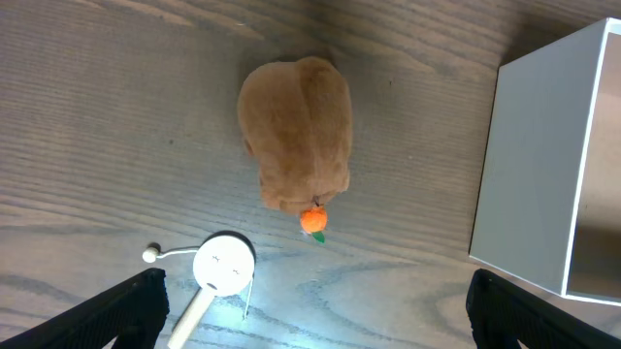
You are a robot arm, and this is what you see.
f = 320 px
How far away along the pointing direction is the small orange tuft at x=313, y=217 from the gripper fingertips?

127 millimetres

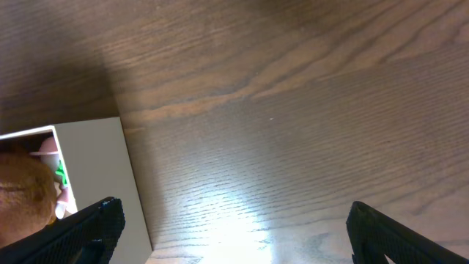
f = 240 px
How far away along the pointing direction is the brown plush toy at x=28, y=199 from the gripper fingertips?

133 millimetres

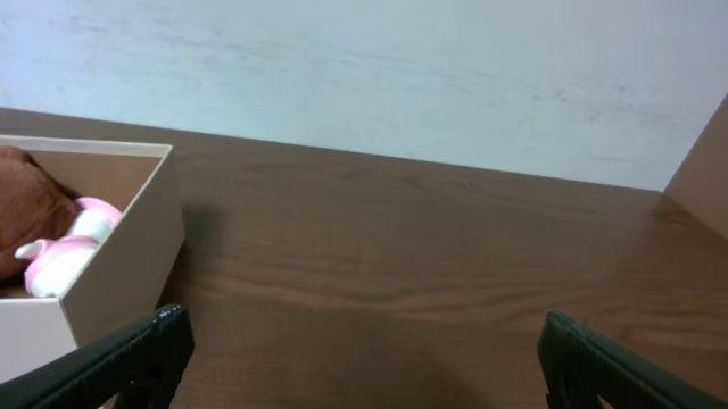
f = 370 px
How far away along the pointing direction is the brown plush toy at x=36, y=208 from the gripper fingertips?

170 millimetres

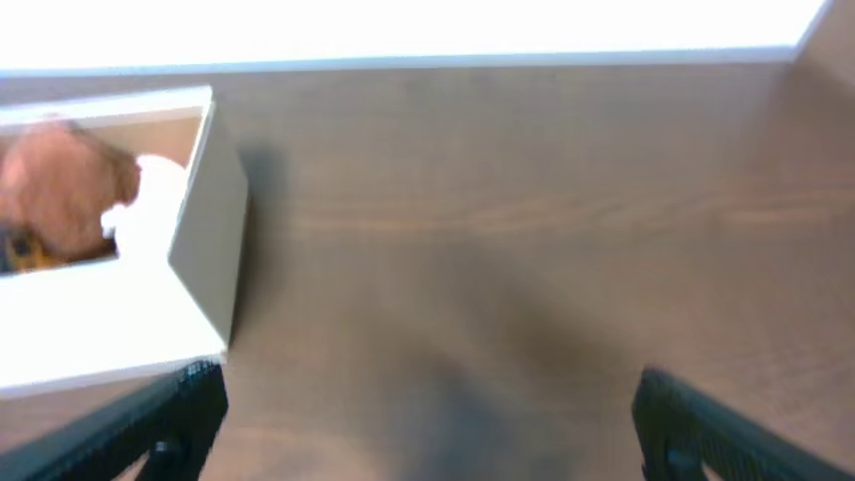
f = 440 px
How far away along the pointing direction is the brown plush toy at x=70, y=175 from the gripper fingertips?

221 millimetres

